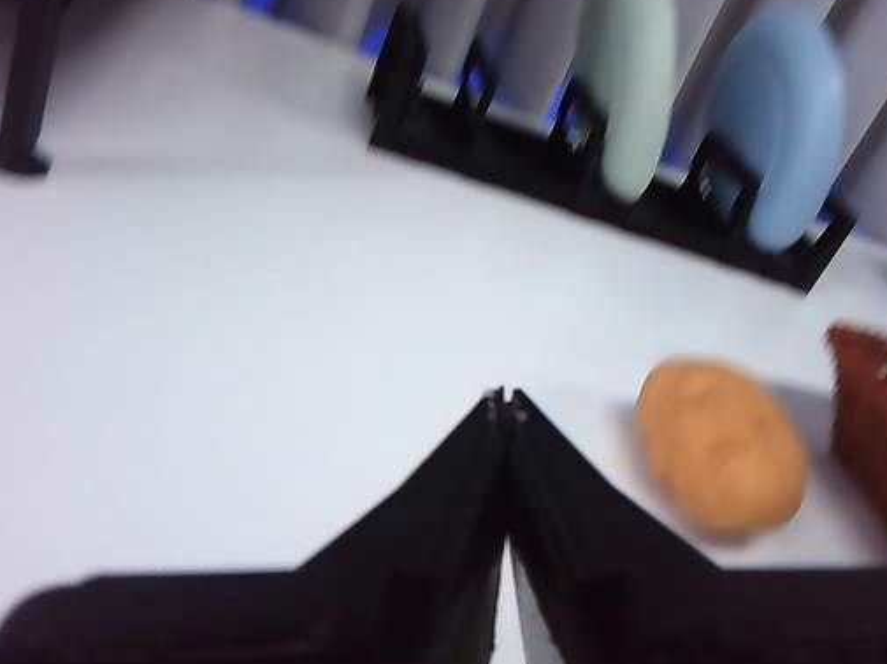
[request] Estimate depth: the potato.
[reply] Relative to the camera, the potato sits at a depth of 33.0 centimeters.
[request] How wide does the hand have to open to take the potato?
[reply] The real-world width of the potato is close to 8.8 centimeters.
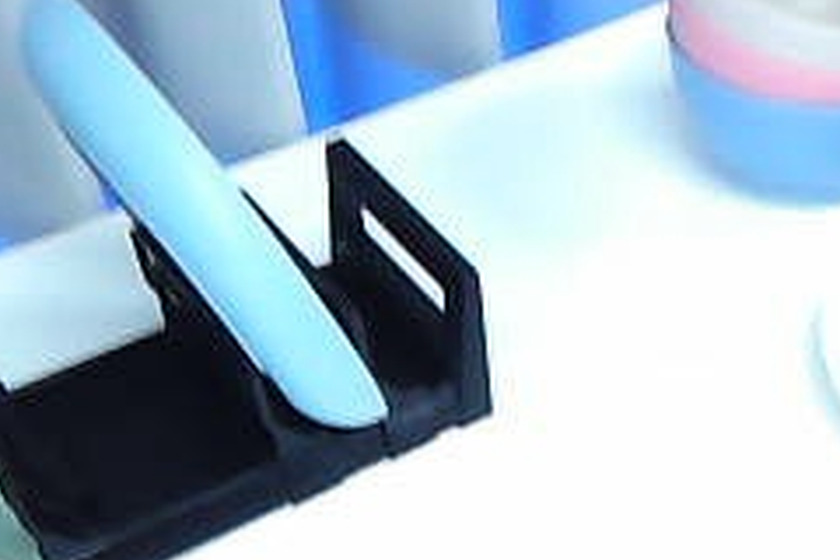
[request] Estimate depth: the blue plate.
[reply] Relative to the camera, the blue plate sits at a depth of 52.2 centimeters.
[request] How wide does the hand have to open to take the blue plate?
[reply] The real-world width of the blue plate is close to 3.3 centimeters.
